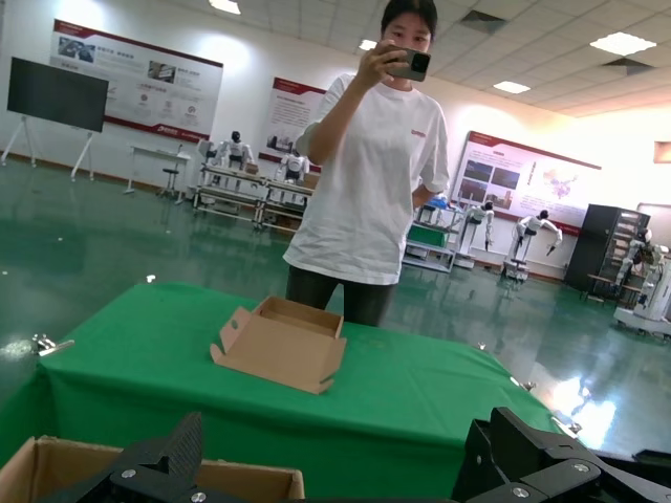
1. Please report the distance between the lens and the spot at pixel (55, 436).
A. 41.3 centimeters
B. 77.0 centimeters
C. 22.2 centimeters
B.
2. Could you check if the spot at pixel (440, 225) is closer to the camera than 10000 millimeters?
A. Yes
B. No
A.
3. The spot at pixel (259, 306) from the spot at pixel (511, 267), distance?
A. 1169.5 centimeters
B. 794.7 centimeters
B.
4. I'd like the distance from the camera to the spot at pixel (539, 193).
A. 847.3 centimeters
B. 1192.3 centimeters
A.
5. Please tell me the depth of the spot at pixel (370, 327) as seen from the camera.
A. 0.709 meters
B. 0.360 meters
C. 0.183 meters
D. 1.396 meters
D.
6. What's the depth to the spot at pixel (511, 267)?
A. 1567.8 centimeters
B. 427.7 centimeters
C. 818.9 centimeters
C.
